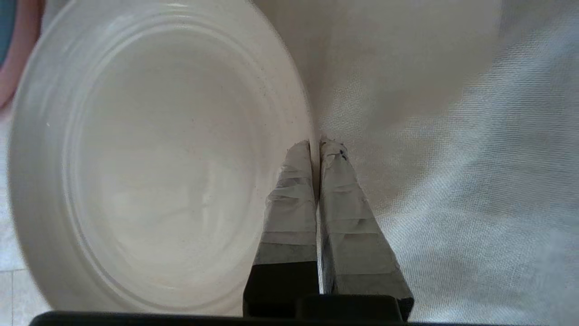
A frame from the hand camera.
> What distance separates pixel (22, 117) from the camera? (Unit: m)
About 0.177 m
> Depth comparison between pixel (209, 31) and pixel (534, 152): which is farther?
Pixel (209, 31)
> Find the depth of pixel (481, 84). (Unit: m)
About 0.124 m
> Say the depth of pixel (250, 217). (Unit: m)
About 0.161 m
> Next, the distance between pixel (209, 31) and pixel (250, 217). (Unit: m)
About 0.103 m
